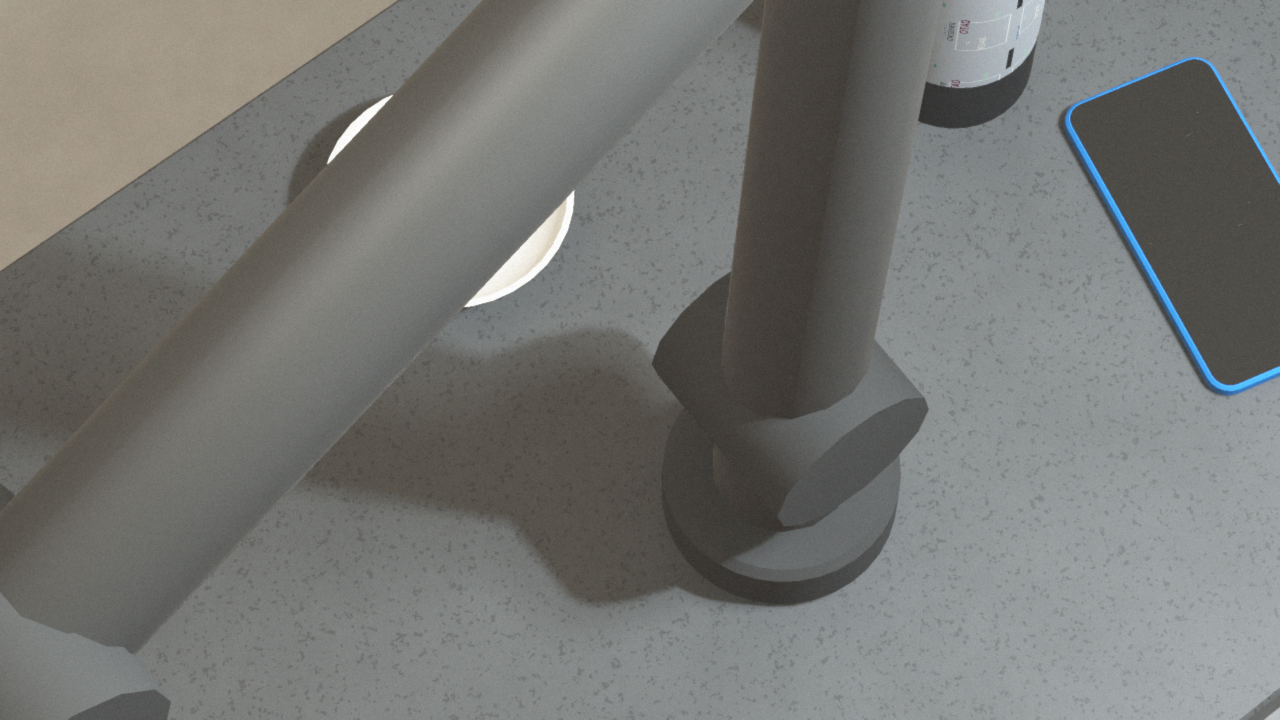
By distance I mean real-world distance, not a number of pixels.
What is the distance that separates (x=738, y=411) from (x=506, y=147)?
18.01 inches

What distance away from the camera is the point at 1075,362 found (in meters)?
1.86

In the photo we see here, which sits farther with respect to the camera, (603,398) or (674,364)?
(603,398)

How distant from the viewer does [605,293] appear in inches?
73.77

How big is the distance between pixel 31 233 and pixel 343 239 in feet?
5.47

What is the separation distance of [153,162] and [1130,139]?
1.16m

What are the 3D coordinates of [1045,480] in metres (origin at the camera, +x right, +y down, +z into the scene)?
(0.182, 0.054, 1.837)

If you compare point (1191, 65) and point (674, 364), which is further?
point (1191, 65)

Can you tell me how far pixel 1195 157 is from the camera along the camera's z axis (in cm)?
189.5

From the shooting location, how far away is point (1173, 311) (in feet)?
6.11

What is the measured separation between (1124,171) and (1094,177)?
0.046 feet

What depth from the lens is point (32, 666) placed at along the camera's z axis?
4.077ft

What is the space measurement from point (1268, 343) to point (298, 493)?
44.3 centimetres

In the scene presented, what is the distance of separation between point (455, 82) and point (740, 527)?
0.57 metres

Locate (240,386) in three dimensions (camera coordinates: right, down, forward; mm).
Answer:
(-122, 8, 1250)

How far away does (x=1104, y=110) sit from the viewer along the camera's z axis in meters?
1.91

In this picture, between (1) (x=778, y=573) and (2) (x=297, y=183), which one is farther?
(2) (x=297, y=183)

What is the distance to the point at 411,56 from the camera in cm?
192.4

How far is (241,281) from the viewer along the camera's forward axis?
1.26 m

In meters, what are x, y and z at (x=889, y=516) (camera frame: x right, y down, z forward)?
(0.109, 0.069, 1.795)

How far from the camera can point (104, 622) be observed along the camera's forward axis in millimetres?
1258
